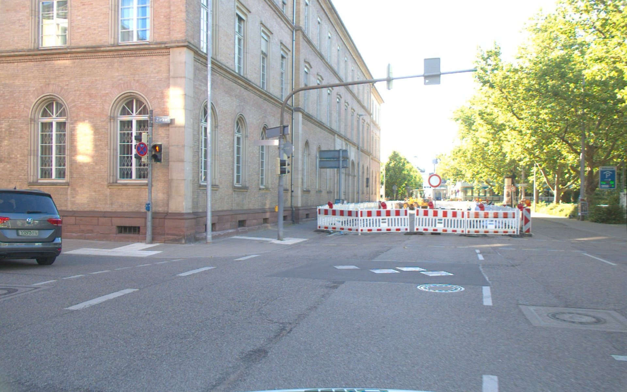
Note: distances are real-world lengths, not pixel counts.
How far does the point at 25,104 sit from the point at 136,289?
1242 centimetres

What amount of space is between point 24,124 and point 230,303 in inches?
553

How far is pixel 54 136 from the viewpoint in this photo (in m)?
17.7

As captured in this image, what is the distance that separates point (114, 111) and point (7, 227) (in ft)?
25.6

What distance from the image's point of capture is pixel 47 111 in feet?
59.7

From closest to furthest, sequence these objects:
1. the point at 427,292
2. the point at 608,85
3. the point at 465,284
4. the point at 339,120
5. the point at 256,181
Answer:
the point at 427,292 → the point at 465,284 → the point at 256,181 → the point at 608,85 → the point at 339,120

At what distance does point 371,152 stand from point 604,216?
103 feet

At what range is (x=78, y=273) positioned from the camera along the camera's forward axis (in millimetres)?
10116

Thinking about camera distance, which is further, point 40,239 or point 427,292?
point 40,239

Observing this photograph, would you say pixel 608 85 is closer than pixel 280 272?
No

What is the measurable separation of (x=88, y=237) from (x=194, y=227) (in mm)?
3525

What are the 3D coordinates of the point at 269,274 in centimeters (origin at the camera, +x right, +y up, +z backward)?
(-94, -148, -1009)

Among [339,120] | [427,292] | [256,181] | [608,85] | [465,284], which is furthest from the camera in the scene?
[339,120]

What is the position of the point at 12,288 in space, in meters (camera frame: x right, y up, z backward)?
(-4.92, -1.47, -8.48)

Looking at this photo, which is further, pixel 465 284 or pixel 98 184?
pixel 98 184

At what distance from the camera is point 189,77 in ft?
54.6

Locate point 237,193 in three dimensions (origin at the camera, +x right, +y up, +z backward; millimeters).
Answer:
(-3212, -19, -20853)

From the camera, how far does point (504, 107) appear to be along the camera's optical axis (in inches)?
1620

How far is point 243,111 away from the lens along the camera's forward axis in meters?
21.3

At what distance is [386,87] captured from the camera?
18883 millimetres

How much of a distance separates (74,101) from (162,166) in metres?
3.79

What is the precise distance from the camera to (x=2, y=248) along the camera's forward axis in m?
9.85

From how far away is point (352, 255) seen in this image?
13.8m
